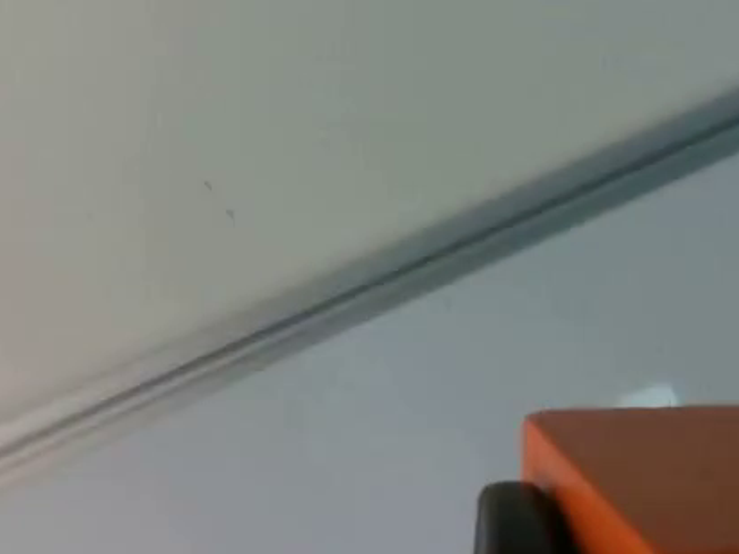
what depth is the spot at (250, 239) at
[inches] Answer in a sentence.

Its depth is about 13.1 in.

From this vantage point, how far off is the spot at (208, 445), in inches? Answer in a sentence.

That's 12.9 in.

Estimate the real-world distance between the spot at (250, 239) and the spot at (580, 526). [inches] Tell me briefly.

Roughly 9.3 in.

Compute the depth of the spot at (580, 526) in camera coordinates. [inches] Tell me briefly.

4.3 in from the camera.

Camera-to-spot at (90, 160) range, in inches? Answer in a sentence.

Its depth is about 13.2 in.

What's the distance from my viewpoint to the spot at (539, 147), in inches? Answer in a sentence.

The camera is 13.3 in from the spot at (539, 147).

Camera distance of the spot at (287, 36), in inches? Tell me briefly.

Depth: 13.3 in.

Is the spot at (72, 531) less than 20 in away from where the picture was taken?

Yes

